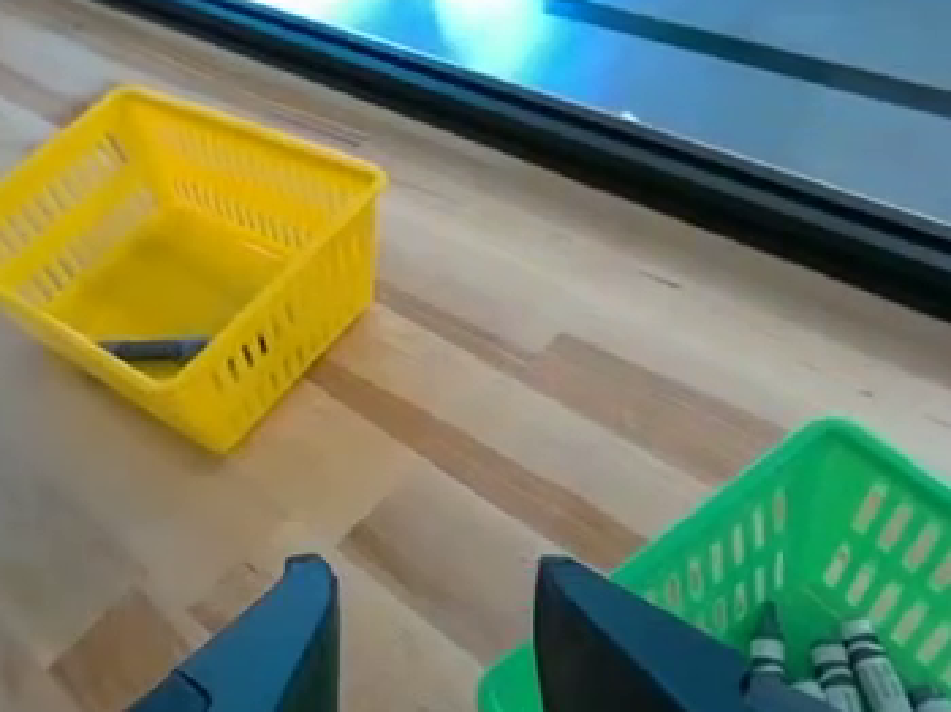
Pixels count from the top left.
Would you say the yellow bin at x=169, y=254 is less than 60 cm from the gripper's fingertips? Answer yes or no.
Yes.
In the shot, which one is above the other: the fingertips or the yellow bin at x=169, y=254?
The yellow bin at x=169, y=254.
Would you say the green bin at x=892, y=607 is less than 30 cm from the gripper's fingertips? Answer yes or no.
Yes.
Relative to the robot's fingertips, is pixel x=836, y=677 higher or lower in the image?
Lower.
